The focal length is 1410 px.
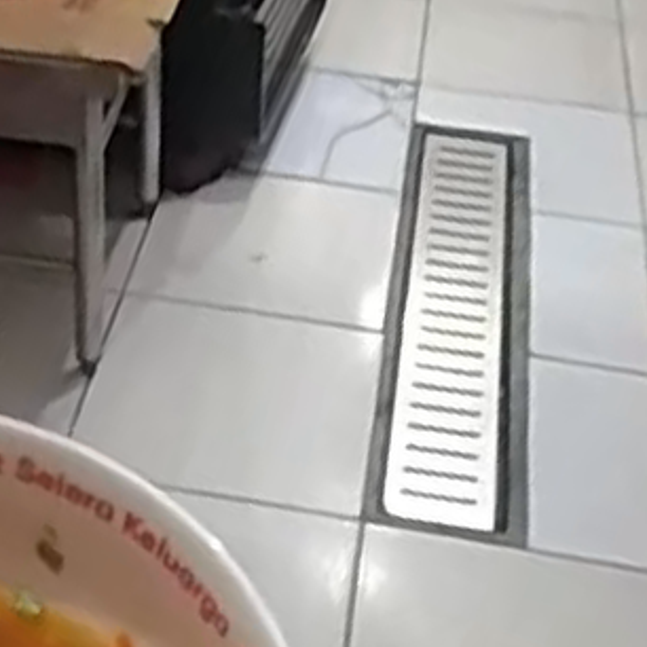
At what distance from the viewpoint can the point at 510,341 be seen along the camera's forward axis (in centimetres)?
237.6

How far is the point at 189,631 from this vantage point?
0.271 metres

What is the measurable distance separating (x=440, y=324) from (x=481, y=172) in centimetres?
32.1

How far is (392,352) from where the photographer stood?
2.525 m

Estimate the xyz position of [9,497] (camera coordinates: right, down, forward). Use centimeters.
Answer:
(-6.5, 3.6, 28.8)

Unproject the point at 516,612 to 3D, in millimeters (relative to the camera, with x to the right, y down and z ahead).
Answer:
(241, 363, 1796)

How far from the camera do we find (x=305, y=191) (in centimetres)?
282.3

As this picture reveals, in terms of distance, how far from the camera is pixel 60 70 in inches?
71.99

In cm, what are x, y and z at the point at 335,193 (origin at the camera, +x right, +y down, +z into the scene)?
(2.0, -25.3, 280.4)

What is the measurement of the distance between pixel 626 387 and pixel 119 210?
2.995 feet

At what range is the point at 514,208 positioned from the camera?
2606 mm

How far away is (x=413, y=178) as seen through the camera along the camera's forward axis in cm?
271.7

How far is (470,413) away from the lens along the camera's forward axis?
228.9 cm

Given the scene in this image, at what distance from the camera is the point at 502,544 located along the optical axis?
1.932 m

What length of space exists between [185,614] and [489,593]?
1.581m
